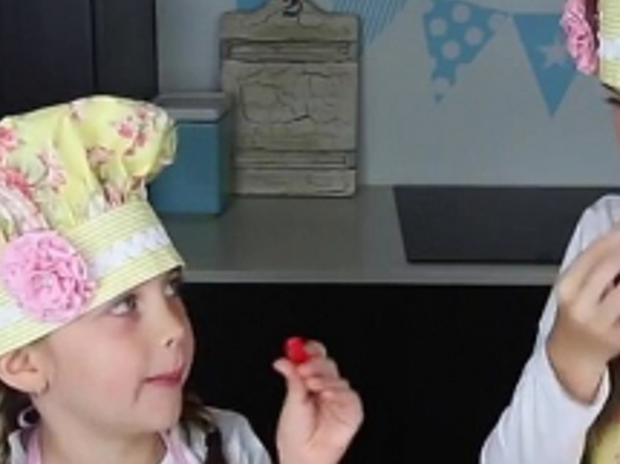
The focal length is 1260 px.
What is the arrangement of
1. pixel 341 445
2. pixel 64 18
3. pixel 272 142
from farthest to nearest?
pixel 272 142
pixel 64 18
pixel 341 445

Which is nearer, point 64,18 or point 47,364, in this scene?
point 47,364

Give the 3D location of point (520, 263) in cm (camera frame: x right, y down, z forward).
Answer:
(31, 5, 187)

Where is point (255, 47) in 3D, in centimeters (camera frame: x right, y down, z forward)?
(-10, -32, 222)

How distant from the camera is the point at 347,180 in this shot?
88.1 inches

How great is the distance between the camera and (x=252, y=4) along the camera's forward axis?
2259 millimetres

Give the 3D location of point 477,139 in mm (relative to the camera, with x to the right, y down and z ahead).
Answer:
(307, -169, 2315)

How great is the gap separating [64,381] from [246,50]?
50.7 inches

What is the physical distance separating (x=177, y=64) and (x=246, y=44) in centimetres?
15

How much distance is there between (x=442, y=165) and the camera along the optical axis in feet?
7.64

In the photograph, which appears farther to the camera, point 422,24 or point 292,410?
point 422,24

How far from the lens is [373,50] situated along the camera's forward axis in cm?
227

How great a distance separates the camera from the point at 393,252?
1.93 meters

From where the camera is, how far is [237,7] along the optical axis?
226 centimetres

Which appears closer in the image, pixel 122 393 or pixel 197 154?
pixel 122 393

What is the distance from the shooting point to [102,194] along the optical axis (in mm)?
981

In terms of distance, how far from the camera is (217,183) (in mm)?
2087

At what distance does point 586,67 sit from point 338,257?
0.88 metres

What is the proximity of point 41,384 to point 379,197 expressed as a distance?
4.25 ft

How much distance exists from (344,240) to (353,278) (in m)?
0.18

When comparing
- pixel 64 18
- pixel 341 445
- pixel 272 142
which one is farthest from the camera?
pixel 272 142

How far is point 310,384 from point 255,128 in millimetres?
1339

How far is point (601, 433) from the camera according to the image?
44.8 inches
